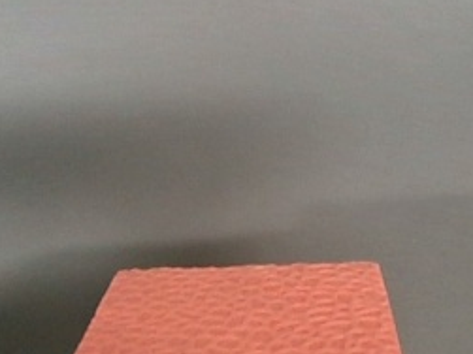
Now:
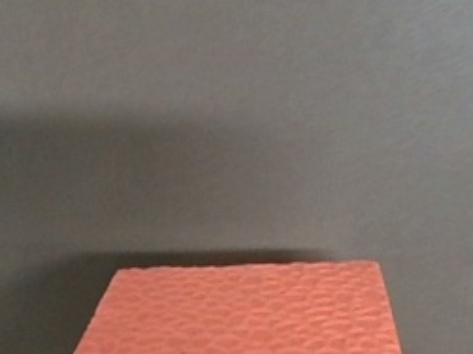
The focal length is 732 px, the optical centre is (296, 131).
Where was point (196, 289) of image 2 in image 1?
moved
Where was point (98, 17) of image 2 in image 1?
out of view
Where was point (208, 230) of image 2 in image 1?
out of view
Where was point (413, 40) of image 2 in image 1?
out of view
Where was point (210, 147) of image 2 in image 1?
out of view
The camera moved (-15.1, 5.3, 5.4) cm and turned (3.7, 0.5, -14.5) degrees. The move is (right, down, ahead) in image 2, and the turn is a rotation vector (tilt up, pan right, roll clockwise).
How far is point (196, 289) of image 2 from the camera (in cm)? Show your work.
Same point in image 1: it moved, so can't triangulate
Depth ≈ 15.8 cm
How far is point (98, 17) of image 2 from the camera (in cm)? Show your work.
Same point in image 1: out of view, so can't triangulate
Depth ≈ 18.6 cm
